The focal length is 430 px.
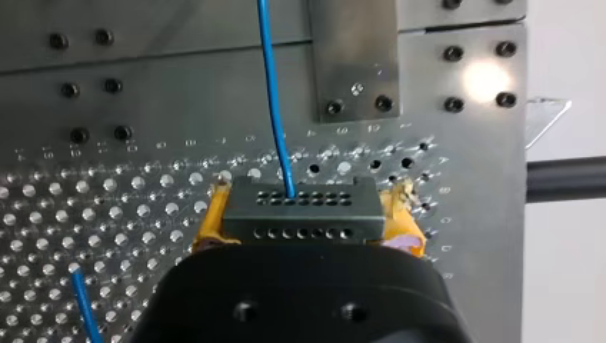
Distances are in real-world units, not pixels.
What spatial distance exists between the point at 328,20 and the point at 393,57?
0.04m

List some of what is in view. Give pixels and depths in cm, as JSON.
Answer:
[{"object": "connector", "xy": [300, 209], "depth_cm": 11.9}]

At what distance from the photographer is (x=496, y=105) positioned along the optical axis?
263mm

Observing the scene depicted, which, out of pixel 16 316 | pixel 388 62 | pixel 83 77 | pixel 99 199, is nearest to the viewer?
pixel 388 62

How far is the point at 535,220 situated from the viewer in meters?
0.32

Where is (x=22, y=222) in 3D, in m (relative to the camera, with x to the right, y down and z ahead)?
(-0.200, 0.033, 0.307)

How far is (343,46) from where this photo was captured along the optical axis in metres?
0.26

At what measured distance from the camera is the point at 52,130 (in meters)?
0.29

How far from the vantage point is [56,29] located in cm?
27.3

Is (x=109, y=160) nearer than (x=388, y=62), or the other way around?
(x=388, y=62)

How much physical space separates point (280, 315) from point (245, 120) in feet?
0.71

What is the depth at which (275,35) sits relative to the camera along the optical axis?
0.26 metres

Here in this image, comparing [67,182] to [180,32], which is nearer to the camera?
[180,32]

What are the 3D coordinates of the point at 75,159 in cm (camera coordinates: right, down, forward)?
(-15.4, -1.2, 29.3)

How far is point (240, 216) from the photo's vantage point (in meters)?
0.12

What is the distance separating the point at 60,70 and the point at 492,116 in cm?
27.6

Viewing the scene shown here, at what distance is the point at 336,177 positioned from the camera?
0.925ft

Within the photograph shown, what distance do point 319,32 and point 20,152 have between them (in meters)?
0.22
